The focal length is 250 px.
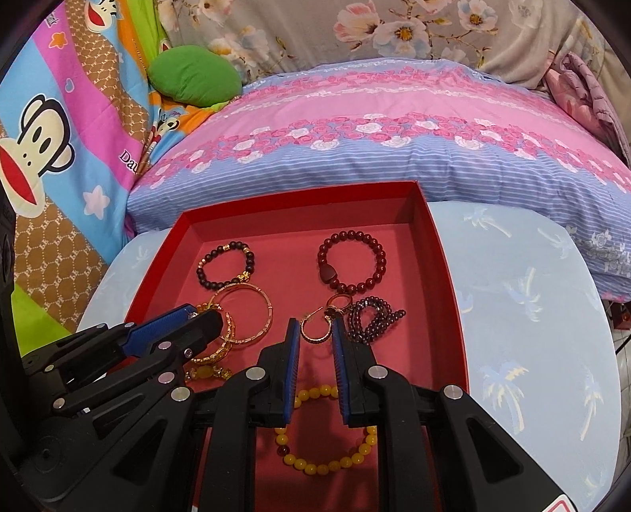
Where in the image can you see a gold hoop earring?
[315,341]

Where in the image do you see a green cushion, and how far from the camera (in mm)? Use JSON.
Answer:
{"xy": [194, 74], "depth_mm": 552}

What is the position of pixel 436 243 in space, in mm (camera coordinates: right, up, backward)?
(79, 8, -147)

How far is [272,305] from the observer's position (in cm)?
19.8

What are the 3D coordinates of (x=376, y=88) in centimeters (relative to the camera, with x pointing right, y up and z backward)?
(14.7, 41.2, -48.8)

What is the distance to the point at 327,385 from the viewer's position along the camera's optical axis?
0.144m

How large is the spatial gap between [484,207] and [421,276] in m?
0.128

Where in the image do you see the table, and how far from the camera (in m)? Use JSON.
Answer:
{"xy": [525, 316], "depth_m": 0.136}

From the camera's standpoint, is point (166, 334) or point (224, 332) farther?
point (224, 332)

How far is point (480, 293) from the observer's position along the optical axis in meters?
0.161

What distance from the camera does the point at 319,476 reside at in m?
0.104

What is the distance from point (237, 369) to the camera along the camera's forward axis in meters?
0.165

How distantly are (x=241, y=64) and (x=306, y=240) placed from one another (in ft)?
3.143

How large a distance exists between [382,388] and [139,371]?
91 mm

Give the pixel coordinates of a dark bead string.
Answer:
(373, 320)

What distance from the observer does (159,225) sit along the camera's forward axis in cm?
37.8

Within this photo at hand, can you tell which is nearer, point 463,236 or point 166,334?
point 166,334

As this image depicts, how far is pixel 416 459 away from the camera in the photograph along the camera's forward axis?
40mm

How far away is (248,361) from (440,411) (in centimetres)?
14.5

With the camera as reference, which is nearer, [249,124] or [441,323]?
[441,323]

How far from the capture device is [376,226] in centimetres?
22.8
